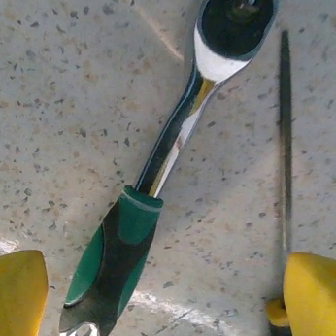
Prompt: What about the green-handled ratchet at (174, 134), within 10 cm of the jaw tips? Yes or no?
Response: Yes.

